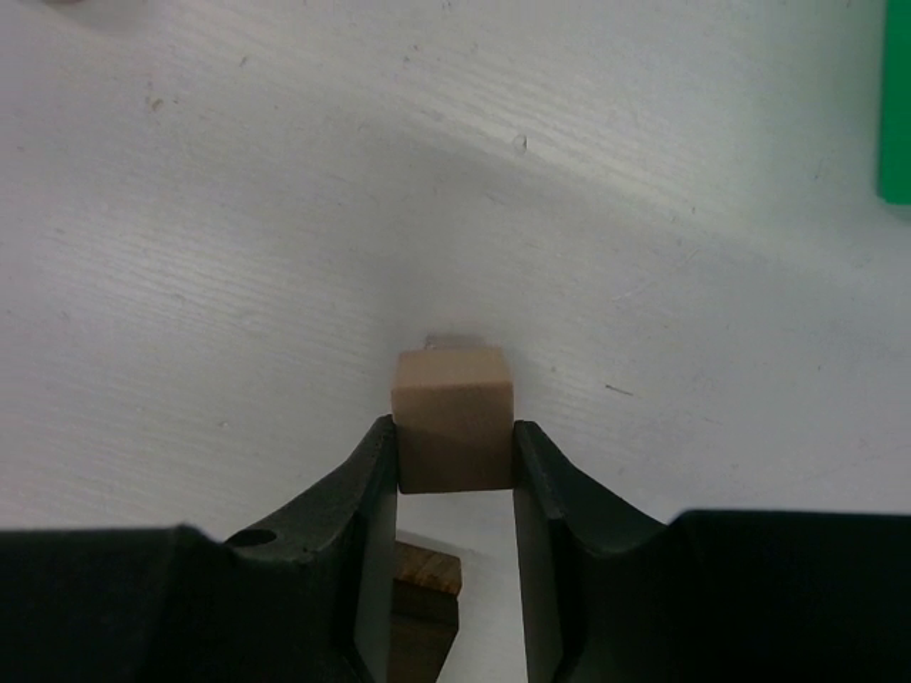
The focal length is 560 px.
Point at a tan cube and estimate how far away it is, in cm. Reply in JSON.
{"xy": [453, 419], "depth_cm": 14.5}
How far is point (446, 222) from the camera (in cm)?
16.3
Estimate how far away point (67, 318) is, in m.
0.167
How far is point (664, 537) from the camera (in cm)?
4.2
